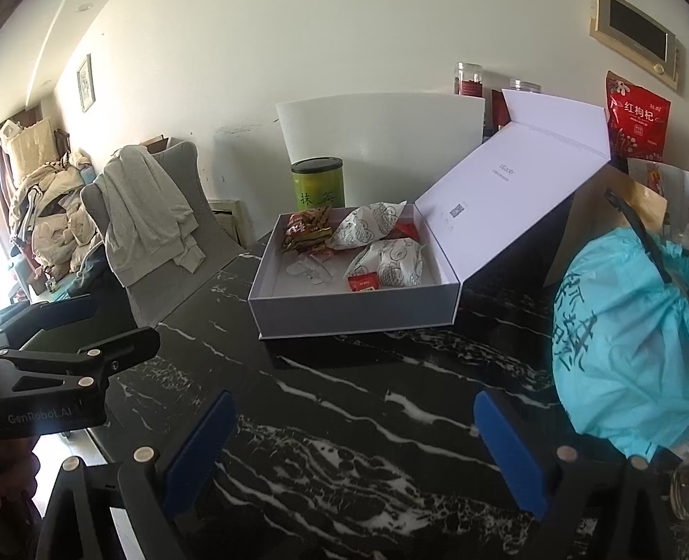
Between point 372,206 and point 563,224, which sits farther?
point 372,206

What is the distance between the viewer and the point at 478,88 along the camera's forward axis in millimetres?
458

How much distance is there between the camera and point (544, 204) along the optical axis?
24.5 centimetres

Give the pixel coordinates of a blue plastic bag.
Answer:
(639, 350)

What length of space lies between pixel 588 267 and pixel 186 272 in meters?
0.997

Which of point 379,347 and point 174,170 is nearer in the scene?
point 379,347

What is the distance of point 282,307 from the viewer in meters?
0.304

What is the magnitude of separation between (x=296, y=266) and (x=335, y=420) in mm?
244

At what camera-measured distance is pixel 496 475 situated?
17.8 cm

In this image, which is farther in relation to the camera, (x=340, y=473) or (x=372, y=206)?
(x=372, y=206)

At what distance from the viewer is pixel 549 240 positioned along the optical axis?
0.316 metres

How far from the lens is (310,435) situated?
0.754 ft

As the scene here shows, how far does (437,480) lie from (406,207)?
39.2 cm

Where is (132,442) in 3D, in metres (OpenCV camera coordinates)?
(-0.223, 0.161, 0.218)

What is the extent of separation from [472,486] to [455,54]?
2.343 ft

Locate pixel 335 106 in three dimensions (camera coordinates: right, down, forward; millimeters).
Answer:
(-16, -282, 428)

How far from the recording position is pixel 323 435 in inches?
9.04

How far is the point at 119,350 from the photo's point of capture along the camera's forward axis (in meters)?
0.114
